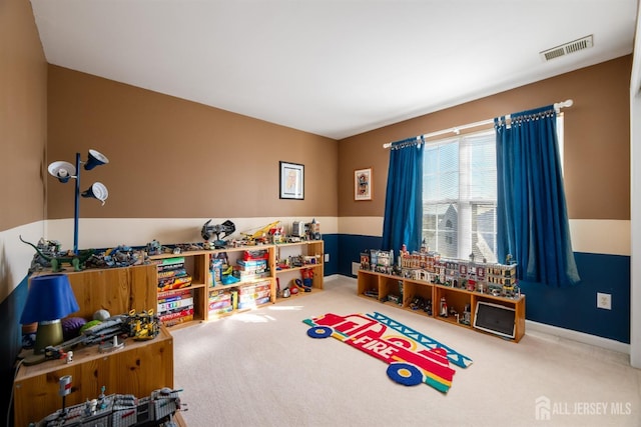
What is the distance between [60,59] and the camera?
2395 mm

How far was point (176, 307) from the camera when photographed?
2943 millimetres

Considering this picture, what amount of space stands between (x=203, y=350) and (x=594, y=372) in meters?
3.10

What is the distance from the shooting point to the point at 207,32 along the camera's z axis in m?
2.04

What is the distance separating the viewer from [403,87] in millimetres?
2920

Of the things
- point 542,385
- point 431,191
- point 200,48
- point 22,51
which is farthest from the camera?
point 431,191

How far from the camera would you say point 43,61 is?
2.27 meters

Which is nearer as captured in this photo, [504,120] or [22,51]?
[22,51]

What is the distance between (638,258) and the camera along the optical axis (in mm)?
2049

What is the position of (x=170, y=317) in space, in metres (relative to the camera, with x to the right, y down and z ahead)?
(-1.60, 1.11, 2.89)

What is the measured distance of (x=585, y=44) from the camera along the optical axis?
7.05 feet

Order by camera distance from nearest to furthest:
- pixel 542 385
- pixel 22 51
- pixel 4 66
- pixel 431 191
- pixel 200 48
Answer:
pixel 4 66
pixel 22 51
pixel 542 385
pixel 200 48
pixel 431 191

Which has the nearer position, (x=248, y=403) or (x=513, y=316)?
(x=248, y=403)

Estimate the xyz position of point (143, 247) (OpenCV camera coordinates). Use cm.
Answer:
(-189, 36, 290)

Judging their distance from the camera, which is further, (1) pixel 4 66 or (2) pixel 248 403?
(2) pixel 248 403

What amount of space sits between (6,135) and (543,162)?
12.7ft

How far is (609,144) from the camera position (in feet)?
7.75

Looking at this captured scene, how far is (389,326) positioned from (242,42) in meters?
2.97

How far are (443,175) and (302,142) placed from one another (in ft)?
7.17

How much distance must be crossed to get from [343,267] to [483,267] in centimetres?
239

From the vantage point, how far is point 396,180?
3877mm

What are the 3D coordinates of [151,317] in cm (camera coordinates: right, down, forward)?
(-90, 56, 145)

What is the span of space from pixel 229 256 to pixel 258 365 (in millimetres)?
1697
